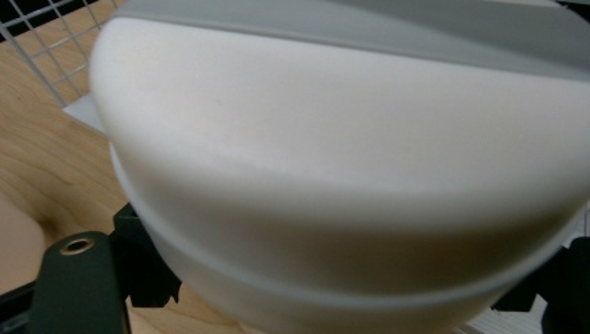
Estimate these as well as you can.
Is it the spot at pixel column 48, row 25 or the spot at pixel column 71, row 137 that's farther from the camera?
The spot at pixel column 48, row 25.
Is it the spot at pixel column 71, row 217 or the spot at pixel column 73, row 93 that's farther from the camera?
The spot at pixel column 73, row 93.
Is it the spot at pixel column 135, row 224 or the spot at pixel column 57, row 57 that's farther from the camera?
The spot at pixel column 57, row 57.
Guess how far the spot at pixel column 38, row 235 is from the lens. [m]
About 0.189 meters.
Not the pixel distance, the real one: how far is the spot at pixel column 57, row 57 from the spot at pixel column 71, row 217? [m]
About 0.277 meters.
